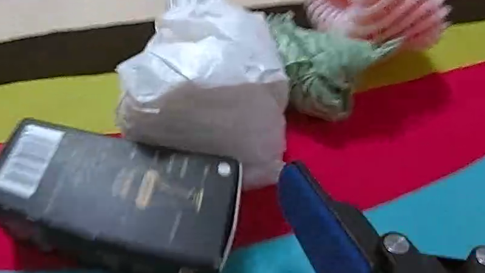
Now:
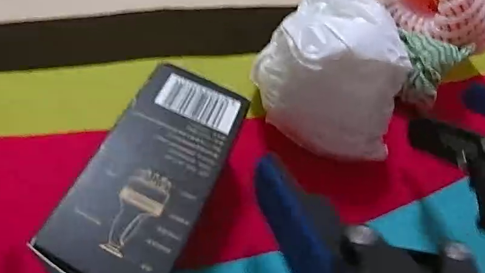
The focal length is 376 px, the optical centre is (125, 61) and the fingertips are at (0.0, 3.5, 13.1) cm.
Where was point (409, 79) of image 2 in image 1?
[299, 90]
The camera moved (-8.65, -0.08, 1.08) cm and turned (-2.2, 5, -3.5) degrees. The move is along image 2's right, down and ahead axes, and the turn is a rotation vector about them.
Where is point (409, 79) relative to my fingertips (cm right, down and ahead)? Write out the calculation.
Match in image 1: (299, 90)
Lens distortion: too large to triangulate
Estimated depth ≈ 16.2 cm
Right of the camera ≈ 15.5 cm
Down from the camera ≈ 1.0 cm
Offset = (right, down, depth) - fingertips = (15.5, 1.0, 16.2) - (0.0, 3.5, 13.1) = (15.5, -2.5, 3.1) cm
Between the fingers? no
